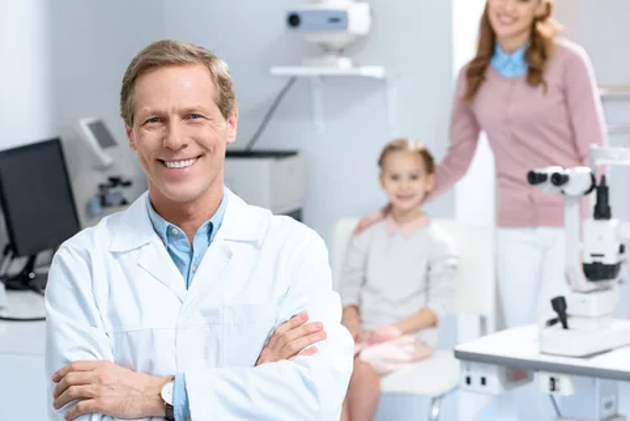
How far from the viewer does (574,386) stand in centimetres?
270

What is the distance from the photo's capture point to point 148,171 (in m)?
1.63

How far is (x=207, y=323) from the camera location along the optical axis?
1.61 meters

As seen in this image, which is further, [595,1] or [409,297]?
[595,1]

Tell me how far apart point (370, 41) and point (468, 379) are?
1.57 meters

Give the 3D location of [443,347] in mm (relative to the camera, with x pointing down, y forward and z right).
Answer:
(454, 4026, 428)

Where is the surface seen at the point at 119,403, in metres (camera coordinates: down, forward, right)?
(0.25, 1.58, -0.25)

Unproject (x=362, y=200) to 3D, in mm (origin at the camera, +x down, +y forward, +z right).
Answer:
(-33, 4117, 162)

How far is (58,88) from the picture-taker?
3700 mm

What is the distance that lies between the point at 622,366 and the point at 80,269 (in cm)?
140

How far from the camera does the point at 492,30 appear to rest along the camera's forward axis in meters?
3.34

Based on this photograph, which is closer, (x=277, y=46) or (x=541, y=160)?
(x=541, y=160)

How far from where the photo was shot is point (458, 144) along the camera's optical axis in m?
3.53

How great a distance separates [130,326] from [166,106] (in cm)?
30

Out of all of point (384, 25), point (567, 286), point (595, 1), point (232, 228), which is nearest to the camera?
point (232, 228)

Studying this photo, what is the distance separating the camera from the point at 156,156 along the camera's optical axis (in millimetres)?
1597

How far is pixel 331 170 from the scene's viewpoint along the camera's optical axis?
4.14 meters

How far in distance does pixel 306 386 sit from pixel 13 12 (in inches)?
86.5

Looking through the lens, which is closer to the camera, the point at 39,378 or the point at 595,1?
the point at 39,378

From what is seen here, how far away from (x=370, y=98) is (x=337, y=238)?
63cm

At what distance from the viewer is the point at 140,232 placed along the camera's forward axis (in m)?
1.67

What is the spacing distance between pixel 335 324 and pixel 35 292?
1.78m

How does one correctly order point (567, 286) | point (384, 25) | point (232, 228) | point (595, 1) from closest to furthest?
point (232, 228) < point (567, 286) < point (384, 25) < point (595, 1)
